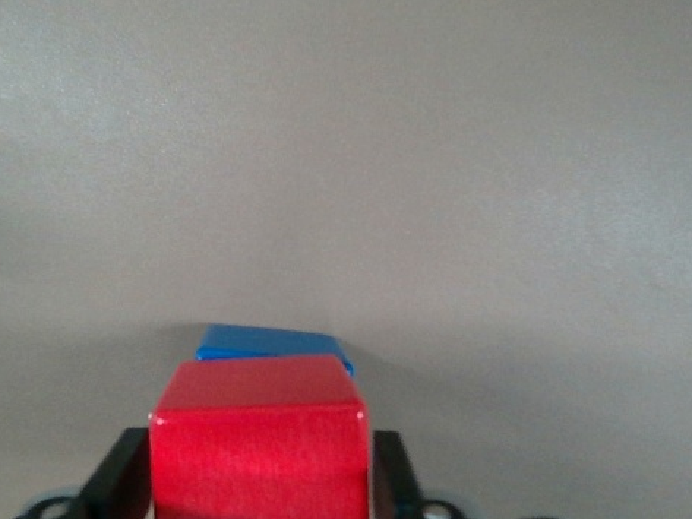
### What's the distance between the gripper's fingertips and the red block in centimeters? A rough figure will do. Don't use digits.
four centimetres

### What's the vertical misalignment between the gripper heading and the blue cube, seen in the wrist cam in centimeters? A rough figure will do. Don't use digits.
up: two centimetres

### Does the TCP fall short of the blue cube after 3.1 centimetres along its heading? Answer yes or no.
yes

